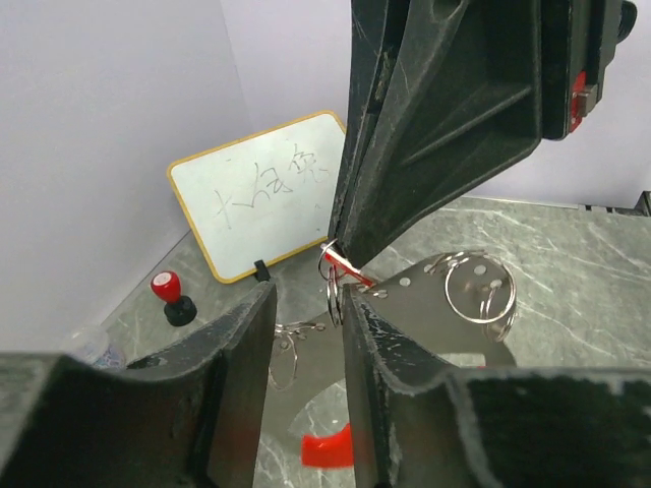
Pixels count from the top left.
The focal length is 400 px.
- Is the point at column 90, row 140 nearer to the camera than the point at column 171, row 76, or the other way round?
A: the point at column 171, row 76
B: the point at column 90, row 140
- B
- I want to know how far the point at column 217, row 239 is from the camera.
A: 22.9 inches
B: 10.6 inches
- A
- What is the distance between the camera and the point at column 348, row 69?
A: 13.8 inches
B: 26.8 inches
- B
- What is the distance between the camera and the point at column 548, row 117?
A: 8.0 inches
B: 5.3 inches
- B
